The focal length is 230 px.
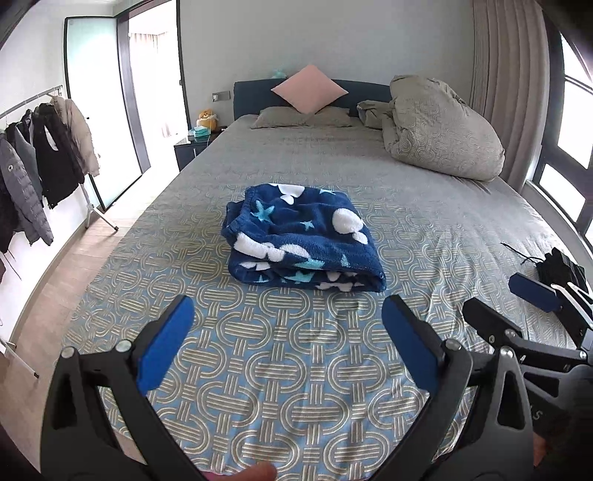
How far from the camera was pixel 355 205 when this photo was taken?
2.009 ft

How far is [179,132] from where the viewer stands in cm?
341.7

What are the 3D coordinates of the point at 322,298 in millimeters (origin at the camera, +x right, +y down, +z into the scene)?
(59, 110, 382)

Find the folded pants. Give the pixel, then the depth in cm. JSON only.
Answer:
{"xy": [302, 241], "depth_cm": 37.7}

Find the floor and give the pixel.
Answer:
(56, 289)

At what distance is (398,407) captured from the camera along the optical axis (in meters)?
0.22

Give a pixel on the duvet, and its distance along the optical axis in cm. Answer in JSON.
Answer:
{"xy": [441, 133], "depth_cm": 76.1}

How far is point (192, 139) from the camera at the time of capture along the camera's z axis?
69.36 inches

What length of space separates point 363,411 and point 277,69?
2.13 metres

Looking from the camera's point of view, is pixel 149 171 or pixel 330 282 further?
pixel 149 171

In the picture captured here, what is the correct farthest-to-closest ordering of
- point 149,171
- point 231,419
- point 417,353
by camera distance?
point 149,171, point 231,419, point 417,353

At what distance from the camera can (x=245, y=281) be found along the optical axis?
39.2 cm

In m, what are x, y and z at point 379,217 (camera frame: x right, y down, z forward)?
(0.238, -0.046, 0.568)

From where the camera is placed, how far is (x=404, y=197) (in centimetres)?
65.7

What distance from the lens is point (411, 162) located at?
883mm

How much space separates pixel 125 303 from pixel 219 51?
2065 millimetres

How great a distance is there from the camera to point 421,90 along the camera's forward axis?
81.5 cm

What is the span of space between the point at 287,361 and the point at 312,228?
9.22 inches

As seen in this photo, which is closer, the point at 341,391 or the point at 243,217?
the point at 341,391

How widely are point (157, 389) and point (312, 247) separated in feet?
1.12

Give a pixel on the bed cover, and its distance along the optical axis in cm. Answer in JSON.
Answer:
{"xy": [297, 370], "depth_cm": 28.0}
